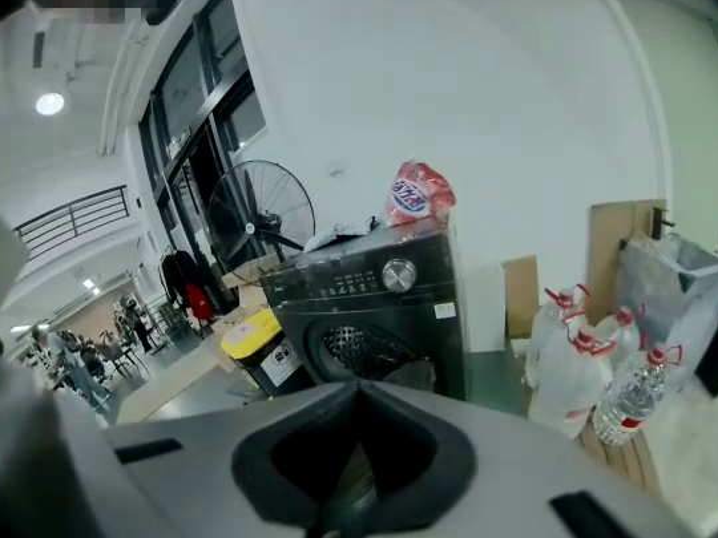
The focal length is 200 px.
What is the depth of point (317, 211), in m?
1.325
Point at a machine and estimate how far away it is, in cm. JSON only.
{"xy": [364, 302], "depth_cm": 46.9}
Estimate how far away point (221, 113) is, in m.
1.628
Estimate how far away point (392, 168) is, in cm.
102.0
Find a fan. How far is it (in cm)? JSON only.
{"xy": [257, 225], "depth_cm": 111.4}
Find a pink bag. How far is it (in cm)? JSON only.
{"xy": [418, 194], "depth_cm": 57.9}
